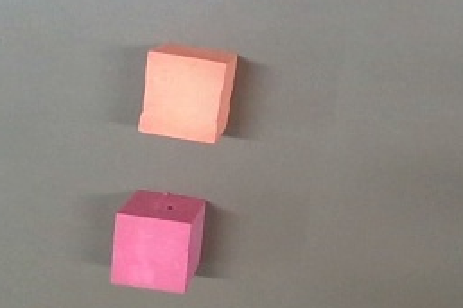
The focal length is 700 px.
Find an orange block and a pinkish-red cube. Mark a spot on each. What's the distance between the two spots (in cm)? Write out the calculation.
Orange block: pixel (189, 77), depth ≈ 51.6 cm
Pinkish-red cube: pixel (157, 224), depth ≈ 53.8 cm
Offset across the image ≈ 11.7 cm
Depth offset = 53.8 − 51.6 = 2.2 cm
Straight-line distance = √(offset across the image² + depth offset²) = √(11.7² + 2.2²) = 11.9 cm
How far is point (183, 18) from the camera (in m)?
0.57
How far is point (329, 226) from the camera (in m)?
0.59
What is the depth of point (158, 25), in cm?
57.0
